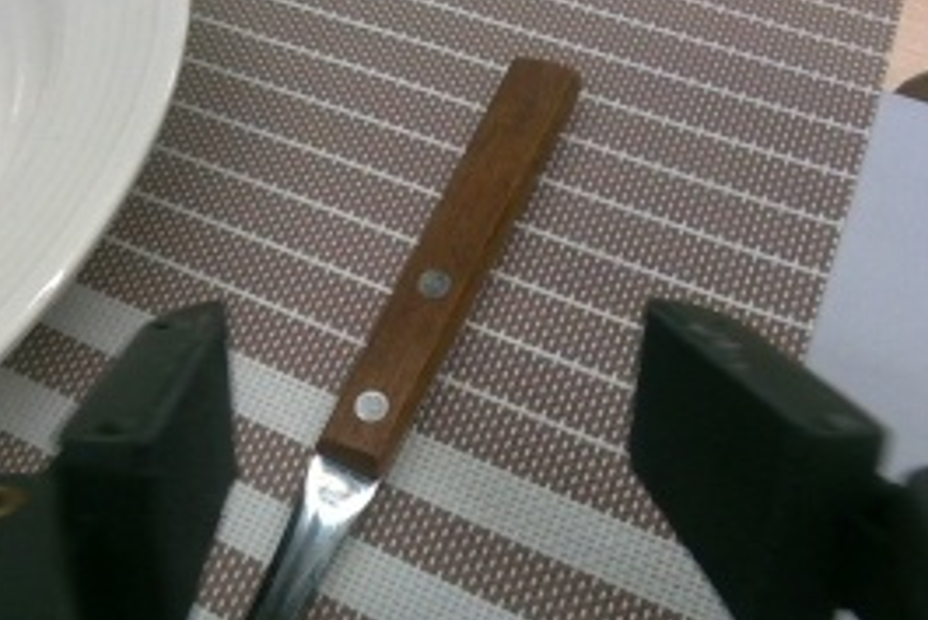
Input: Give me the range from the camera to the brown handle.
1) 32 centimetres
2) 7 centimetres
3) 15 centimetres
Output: 3
